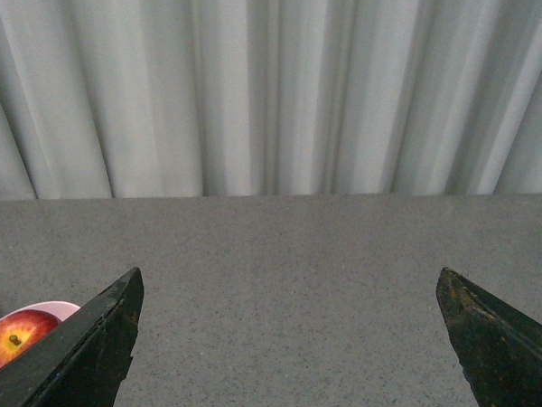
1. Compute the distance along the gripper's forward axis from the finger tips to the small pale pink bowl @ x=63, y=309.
The small pale pink bowl @ x=63, y=309 lies ahead of the gripper tips, along the gripper axis, by 21.1 centimetres.
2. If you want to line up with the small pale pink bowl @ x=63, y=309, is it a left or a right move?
Relative to my fingers, the small pale pink bowl @ x=63, y=309 is on my left.
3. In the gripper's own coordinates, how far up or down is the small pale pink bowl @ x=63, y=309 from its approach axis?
In the gripper frame, the vertical correction needed to align with the small pale pink bowl @ x=63, y=309 is 24.6 centimetres down.
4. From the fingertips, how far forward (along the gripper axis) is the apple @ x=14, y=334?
Along where the gripper points, the separation between its tips and the apple @ x=14, y=334 is 15.4 centimetres.
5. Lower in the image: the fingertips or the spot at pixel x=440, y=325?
The spot at pixel x=440, y=325 is lower in the image.
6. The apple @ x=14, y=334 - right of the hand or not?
No.
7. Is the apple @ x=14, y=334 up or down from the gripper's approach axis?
For pointing at the apple @ x=14, y=334, the required vertical shift in the gripper frame is down.
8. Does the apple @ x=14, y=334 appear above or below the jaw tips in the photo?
In the photo, the apple @ x=14, y=334 is below the jaw tips.
